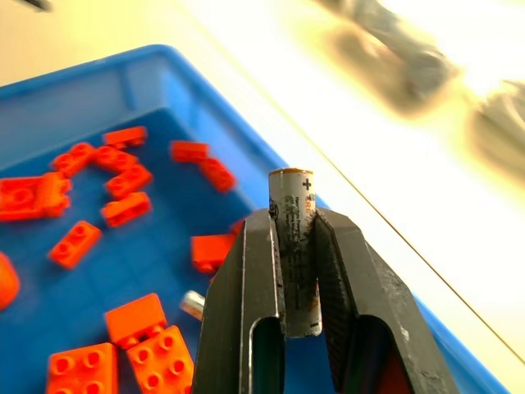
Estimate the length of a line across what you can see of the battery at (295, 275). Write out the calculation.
Actual span ≈ 4.7 cm
Edges: (291, 168), (298, 338)
Span in the image = √((298 − 291)² + (338 − 168)²) = 170 px
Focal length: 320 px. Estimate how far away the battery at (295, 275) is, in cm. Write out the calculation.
Depth = focal length × actual span ÷ span in the image = 320 × 4.7 ÷ 170 = 8.8 cm
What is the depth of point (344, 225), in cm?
8.1
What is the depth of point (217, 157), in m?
0.271
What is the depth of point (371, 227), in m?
0.271
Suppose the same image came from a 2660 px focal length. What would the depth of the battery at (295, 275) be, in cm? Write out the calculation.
Depth = focal length × actual span ÷ span in the image = 2660 × 4.7 ÷ 170 = 73.5 cm
